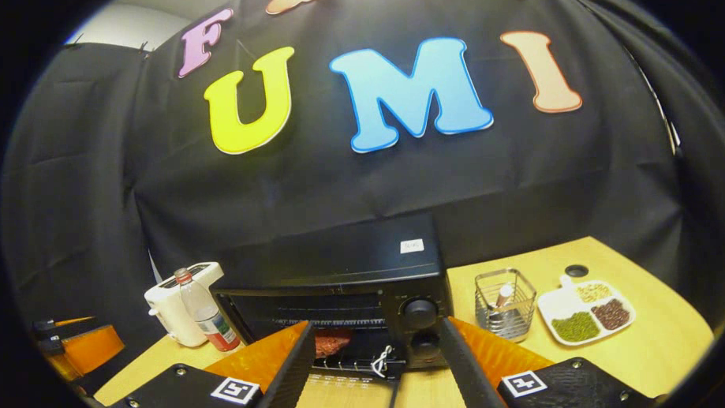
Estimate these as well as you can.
Query: Looking at this photo, would you say the spot at <404, 271> is nearer to the camera than the spot at <373, 124>? (Y/N)
Result: Y
Query: Ranking the spot at <165, 278> and the spot at <181, 332> by distance from the camera, which comes out farther?
Result: The farther one is the spot at <165, 278>.
Query: So how far away from us is the spot at <547, 196> in this picture, in centimetres?
Result: The camera is 50.7 cm from the spot at <547, 196>.
Query: Tell me the distance from the camera to the spot at <455, 256>. [centimetres]
Result: 58.8 cm or so.
